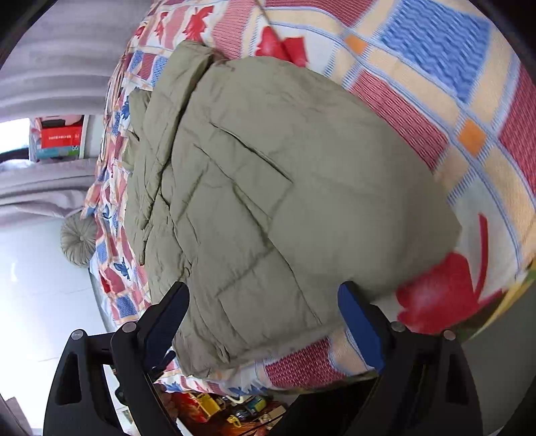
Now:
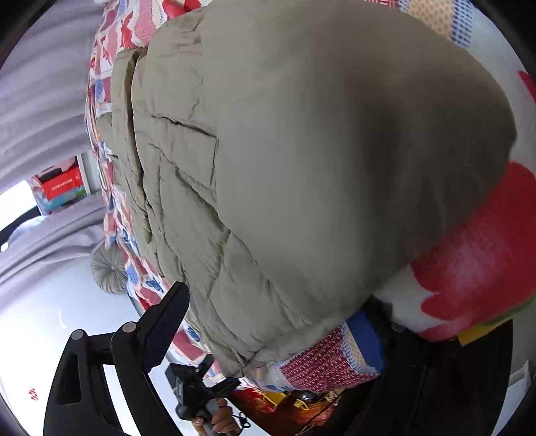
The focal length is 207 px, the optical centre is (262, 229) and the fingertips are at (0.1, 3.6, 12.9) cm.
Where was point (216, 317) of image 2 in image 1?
[222, 315]
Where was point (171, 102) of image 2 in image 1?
[252, 131]
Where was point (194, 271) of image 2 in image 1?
[213, 272]
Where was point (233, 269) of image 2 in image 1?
[266, 278]
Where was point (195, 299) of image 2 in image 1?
[197, 297]
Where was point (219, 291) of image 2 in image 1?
[237, 294]
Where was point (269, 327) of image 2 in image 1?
[284, 326]
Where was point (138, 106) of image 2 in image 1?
[200, 110]
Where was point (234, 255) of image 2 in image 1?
[272, 267]
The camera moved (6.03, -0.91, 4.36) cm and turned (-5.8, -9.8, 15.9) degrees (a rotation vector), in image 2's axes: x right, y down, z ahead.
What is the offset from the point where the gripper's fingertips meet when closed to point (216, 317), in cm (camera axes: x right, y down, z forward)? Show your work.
Same point in image 1: (222, 315)
Lens distortion: small
Corrected for the turn = (222, 315) rotated by (5.8, 9.8, -15.9) degrees = (279, 293)
Shift in x = 279 − 216 = 63 px
Pixels from centre = 279 − 262 = 17 px
Depth = (focal length × move right − pixels from centre × move ahead) / shift = (207 × 6.03 − 17 × 4.36) / 63 = (1248.21 − 74.12) / 63 = 1174.09 / 63 = 18.6 cm
Right of the camera ≈ -4.5 cm
Down from the camera ≈ 8.6 cm
Offset = (right, down, depth) − fingertips = (-4.5, 8.6, 18.6) − (0.1, 3.6, 12.9) = (-4.6, 5.0, 5.7) cm
Is that point where the fingertips would close? no
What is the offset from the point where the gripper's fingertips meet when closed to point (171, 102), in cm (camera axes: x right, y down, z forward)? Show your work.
Same point in image 1: (252, 131)
Lens distortion: too large to triangulate
Depth by eye ≈ 11.8 cm
Right of the camera ≈ -6.6 cm
Down from the camera ≈ -9.2 cm
Offset = (right, down, depth) − fingertips = (-6.6, -9.2, 11.8) − (0.1, 3.6, 12.9) = (-6.7, -12.8, -1.1) cm
Is that point where the fingertips would close? no
